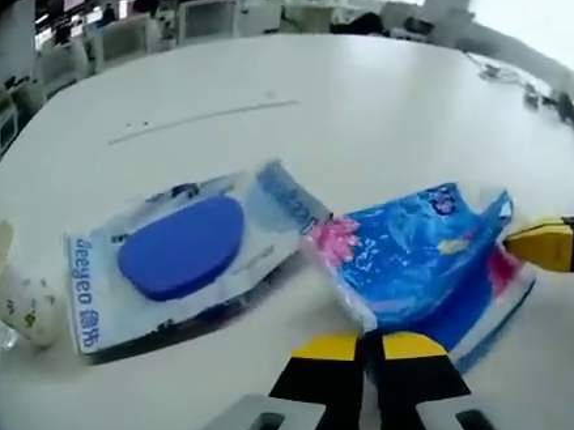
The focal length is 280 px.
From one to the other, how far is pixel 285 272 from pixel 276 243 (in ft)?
0.068

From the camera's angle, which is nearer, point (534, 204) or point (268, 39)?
point (534, 204)

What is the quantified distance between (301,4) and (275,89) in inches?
117.24

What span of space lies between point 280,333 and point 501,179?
304mm

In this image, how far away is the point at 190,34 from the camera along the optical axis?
1.618 metres

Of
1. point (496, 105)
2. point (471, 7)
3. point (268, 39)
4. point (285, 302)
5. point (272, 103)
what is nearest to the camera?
point (285, 302)

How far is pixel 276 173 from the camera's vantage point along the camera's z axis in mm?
234

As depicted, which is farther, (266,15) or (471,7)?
(266,15)

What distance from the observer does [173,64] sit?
0.596m

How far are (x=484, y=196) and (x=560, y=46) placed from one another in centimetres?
218.4

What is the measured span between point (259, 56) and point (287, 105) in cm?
30.8

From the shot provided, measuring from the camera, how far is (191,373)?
0.143m

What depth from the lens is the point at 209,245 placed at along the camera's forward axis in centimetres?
19.4

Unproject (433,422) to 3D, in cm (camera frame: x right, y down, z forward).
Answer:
(3.0, 4.9, 4.4)

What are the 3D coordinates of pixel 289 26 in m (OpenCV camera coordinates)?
(-0.128, -2.517, 3.150)

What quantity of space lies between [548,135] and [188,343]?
2.273ft

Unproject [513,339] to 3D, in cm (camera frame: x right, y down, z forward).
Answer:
(15.3, 9.3, 13.4)

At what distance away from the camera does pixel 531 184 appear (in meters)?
0.254

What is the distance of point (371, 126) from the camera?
33.5cm

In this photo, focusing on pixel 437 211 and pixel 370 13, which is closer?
pixel 437 211

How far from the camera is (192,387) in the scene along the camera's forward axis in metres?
0.136

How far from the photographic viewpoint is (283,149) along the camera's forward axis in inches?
11.71

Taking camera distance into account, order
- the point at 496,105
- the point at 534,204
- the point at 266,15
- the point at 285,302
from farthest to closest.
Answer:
the point at 266,15 → the point at 496,105 → the point at 534,204 → the point at 285,302
